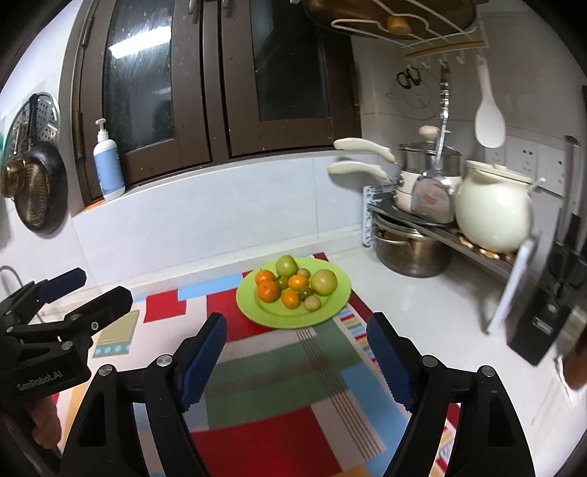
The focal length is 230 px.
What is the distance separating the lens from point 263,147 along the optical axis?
0.49 metres

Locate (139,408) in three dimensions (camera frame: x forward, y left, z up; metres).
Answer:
(0.209, 0.232, -0.230)

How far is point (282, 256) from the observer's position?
483mm

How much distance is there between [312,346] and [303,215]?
307 millimetres

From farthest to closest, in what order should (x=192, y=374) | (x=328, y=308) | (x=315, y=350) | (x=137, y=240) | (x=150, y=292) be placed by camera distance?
(x=150, y=292)
(x=137, y=240)
(x=328, y=308)
(x=315, y=350)
(x=192, y=374)

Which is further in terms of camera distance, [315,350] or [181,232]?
[181,232]

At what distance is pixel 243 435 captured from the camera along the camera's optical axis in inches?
7.82

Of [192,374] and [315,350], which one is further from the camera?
[315,350]

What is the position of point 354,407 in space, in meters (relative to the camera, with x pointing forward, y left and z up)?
(0.225, -0.071, -0.192)

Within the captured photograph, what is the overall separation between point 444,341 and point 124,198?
0.66 meters

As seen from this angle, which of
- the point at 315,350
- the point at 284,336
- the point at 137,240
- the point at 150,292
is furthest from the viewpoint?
the point at 150,292

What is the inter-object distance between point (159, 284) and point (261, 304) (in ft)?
0.84

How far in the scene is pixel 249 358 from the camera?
312 millimetres

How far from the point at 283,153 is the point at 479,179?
16.80 inches

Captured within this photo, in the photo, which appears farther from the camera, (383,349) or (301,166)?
(301,166)

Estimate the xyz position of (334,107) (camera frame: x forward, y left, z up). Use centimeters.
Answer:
(50.0, -9.7, 37.9)

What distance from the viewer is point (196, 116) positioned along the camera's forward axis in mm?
408

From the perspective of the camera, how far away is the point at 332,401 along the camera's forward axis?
237mm

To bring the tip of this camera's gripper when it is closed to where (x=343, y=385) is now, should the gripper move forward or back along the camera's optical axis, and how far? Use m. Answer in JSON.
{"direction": "forward", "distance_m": 0.128}

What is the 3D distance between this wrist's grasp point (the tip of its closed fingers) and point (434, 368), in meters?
0.08

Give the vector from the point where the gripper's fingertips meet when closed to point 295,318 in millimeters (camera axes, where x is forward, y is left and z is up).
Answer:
(244, 3, -76)

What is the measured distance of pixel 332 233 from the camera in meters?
0.57

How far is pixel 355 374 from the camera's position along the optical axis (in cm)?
26.9

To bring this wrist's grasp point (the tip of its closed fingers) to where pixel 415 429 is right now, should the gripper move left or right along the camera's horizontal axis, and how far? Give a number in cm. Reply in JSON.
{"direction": "right", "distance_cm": 3.2}

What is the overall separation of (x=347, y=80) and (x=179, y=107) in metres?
0.43

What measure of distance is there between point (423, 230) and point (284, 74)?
48.4 cm

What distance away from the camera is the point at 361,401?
9.11 inches
